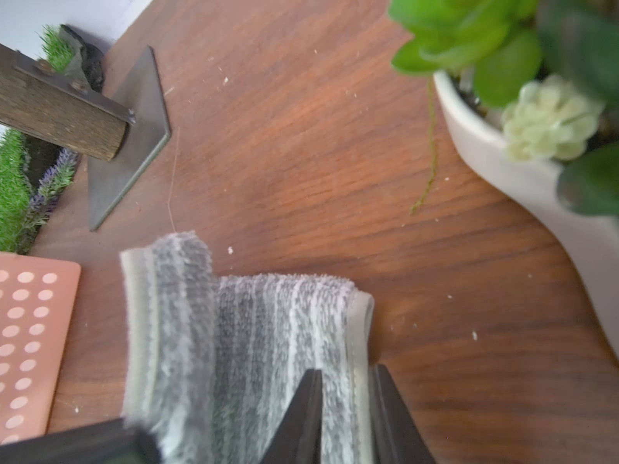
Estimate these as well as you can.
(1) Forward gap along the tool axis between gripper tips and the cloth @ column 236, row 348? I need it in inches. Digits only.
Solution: 1.1
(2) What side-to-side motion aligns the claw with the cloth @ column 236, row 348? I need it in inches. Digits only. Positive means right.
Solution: -1.9
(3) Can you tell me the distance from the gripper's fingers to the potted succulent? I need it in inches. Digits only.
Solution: 4.0
